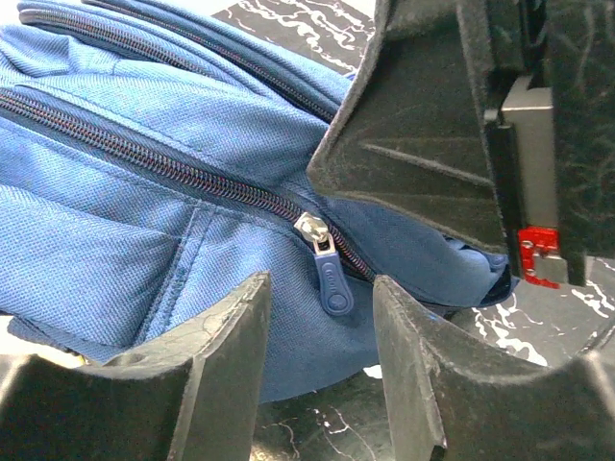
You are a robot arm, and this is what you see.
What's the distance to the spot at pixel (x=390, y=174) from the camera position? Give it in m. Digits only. 0.127
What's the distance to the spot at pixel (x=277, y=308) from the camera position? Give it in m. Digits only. 0.159
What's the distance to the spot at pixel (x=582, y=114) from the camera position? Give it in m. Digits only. 0.060
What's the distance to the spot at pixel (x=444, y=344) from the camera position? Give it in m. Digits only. 0.082
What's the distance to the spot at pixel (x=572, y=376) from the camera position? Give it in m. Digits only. 0.034
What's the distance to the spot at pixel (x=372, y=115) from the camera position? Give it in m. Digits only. 0.116
